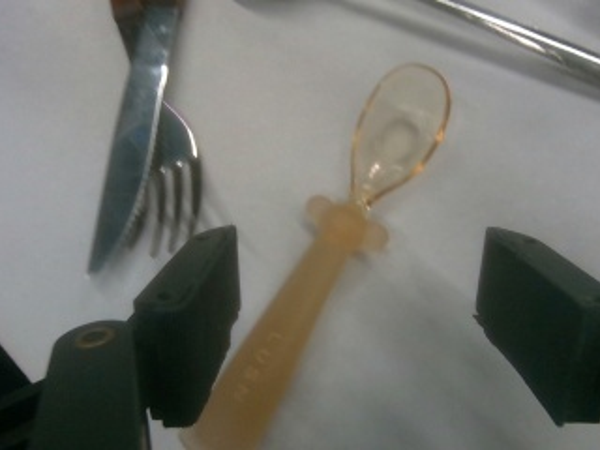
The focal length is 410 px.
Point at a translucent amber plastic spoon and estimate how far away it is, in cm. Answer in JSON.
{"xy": [366, 201], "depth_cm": 13.1}
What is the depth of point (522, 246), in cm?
8.4
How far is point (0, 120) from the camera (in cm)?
15.8
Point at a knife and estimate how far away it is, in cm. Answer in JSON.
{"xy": [134, 132], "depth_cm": 14.2}
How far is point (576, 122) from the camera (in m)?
0.138
